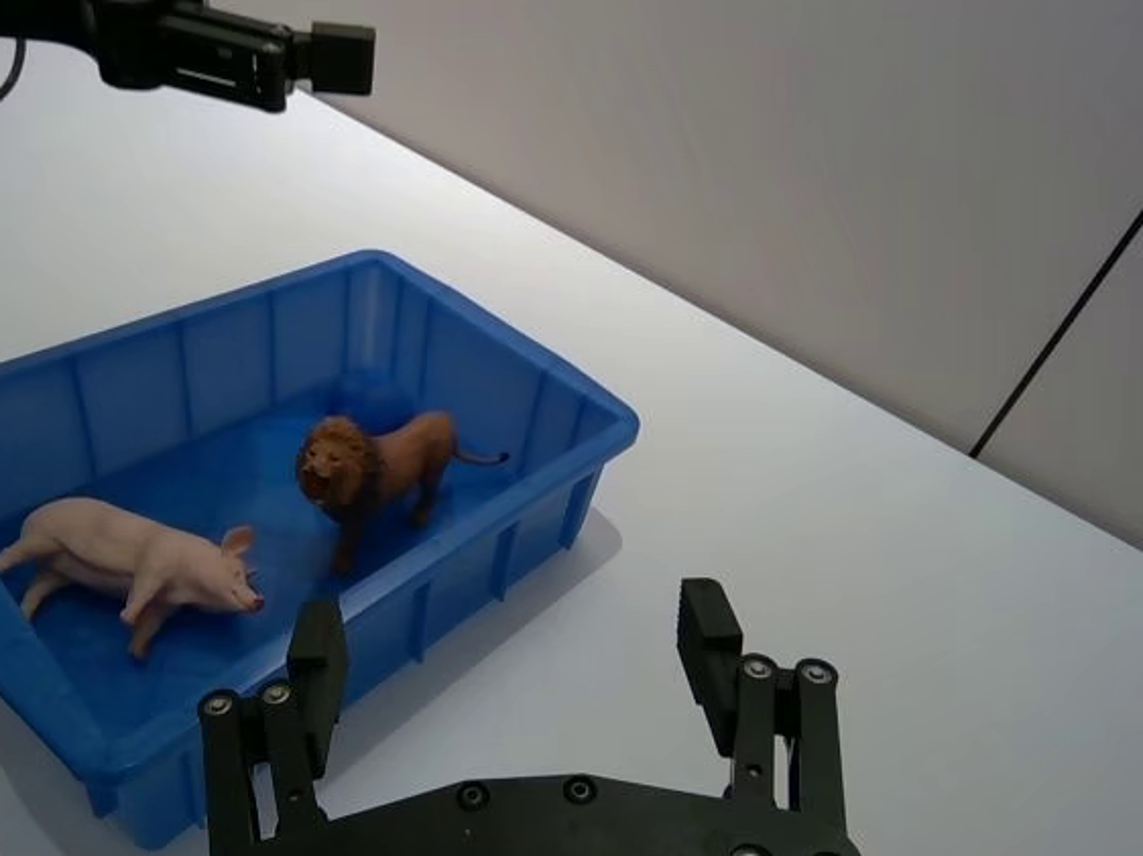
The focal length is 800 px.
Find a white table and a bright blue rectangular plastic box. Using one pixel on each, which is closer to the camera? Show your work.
White table: pixel (818, 470), depth ≈ 45.2 cm
Bright blue rectangular plastic box: pixel (513, 369), depth ≈ 37.7 cm
Comparison: 37.7 < 45.2
Closer to the camera: bright blue rectangular plastic box
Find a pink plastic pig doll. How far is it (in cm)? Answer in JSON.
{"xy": [137, 564], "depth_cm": 29.0}
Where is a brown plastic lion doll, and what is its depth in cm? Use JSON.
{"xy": [373, 474], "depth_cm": 31.8}
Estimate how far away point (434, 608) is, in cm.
30.0
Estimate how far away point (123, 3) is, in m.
0.211
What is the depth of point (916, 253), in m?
0.473
